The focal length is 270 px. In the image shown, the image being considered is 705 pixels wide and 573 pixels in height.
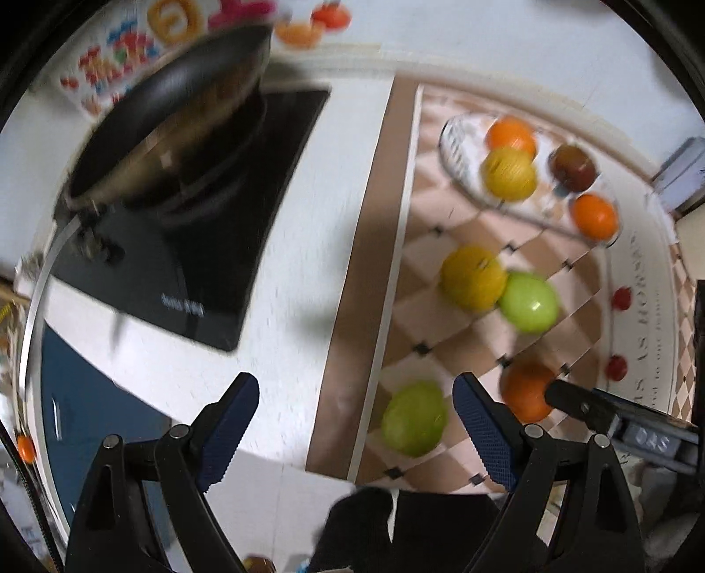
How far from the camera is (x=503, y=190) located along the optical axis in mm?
220

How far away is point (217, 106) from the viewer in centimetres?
16.3

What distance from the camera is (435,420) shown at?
0.182m

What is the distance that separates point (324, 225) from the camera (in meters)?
0.272

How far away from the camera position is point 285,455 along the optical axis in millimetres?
220

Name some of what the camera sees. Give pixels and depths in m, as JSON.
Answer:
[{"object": "oval plate", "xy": [458, 150], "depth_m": 0.271}, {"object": "small green fruit", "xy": [414, 419], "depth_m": 0.181}]

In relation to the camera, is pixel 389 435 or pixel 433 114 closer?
pixel 389 435

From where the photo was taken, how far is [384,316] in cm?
24.4

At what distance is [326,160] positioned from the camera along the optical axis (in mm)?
295

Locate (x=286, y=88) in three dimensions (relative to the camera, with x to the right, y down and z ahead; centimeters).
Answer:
(-11.7, -36.0, 34.8)

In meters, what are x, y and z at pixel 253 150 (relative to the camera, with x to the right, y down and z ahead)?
(-0.135, -0.200, 0.304)

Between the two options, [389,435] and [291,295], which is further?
[291,295]

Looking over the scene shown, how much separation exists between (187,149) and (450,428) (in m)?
0.342

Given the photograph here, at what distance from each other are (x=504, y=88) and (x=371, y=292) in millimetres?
412

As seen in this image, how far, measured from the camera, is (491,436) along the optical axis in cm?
7.4

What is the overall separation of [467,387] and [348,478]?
0.180 meters

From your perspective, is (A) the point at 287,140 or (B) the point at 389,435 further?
(A) the point at 287,140

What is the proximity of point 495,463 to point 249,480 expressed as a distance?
1226 mm
